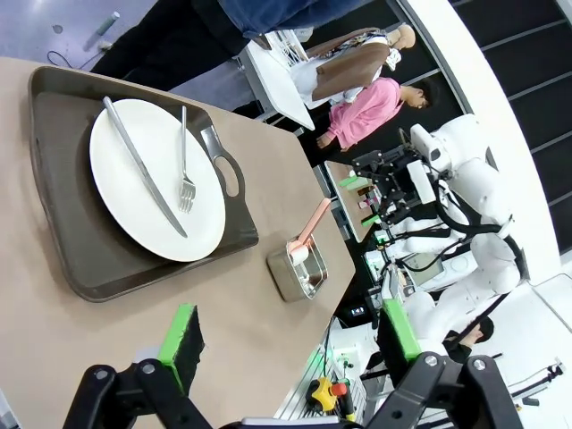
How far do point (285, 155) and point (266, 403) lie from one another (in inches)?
30.06

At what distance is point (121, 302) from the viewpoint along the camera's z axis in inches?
12.63

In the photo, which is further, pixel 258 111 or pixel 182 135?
pixel 258 111

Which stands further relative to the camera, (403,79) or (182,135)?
(403,79)

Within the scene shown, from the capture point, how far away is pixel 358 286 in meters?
2.54

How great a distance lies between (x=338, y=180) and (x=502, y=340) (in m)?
2.48

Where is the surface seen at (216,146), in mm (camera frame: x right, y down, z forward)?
(-131, -141, 606)

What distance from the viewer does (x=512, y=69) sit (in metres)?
3.04

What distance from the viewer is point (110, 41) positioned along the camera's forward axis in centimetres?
165.8

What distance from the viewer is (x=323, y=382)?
849 millimetres

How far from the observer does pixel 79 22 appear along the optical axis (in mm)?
1431

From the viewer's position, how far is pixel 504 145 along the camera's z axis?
10.732ft

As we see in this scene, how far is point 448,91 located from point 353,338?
150.00 inches

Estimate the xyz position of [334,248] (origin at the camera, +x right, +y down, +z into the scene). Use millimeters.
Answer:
(171, 101, 1101)

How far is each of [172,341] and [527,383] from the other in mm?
865

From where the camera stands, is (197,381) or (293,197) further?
(293,197)

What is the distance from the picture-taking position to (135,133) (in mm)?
420

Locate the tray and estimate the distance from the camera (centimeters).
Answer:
[63, 242], 27.7 centimeters
